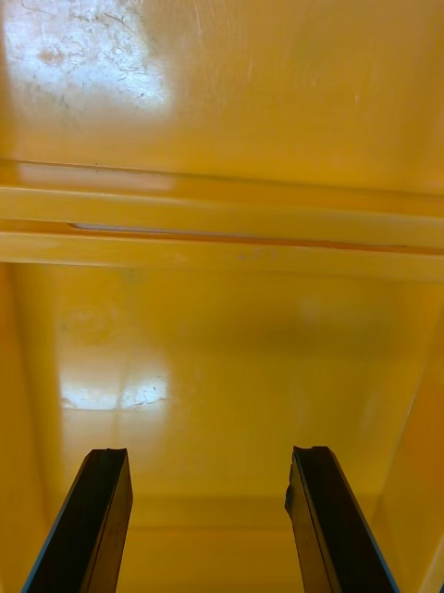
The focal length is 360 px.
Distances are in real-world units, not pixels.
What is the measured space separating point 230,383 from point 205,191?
15.0 cm

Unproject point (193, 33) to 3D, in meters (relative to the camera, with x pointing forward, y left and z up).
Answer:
(0.192, 0.010, 0.135)

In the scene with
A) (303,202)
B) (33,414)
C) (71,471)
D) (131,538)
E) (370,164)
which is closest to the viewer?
(303,202)

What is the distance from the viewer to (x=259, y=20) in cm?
19.1

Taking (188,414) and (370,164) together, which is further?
(188,414)

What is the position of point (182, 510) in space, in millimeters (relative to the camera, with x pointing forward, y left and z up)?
(323, 27, -200)

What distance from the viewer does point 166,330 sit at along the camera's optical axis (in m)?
0.256

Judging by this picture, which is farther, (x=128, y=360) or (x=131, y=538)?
(x=131, y=538)

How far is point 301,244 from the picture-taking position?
171 millimetres

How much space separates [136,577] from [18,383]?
0.190 metres

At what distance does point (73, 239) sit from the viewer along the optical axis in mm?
164

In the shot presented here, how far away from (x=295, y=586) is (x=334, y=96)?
374mm

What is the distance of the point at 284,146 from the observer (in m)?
0.215

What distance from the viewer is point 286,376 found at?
0.275m

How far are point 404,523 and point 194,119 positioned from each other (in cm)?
35.0

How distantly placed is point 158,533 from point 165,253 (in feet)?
0.939

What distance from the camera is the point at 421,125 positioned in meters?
0.214

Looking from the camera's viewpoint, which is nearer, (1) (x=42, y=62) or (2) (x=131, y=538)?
(1) (x=42, y=62)

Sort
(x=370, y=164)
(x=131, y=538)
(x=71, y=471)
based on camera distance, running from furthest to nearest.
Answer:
(x=131, y=538), (x=71, y=471), (x=370, y=164)

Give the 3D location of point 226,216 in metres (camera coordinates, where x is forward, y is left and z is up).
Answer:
(0.165, -0.006, 0.032)

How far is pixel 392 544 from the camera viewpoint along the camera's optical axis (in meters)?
0.314

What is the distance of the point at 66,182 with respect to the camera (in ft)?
0.602

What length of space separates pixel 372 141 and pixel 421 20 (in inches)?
2.48
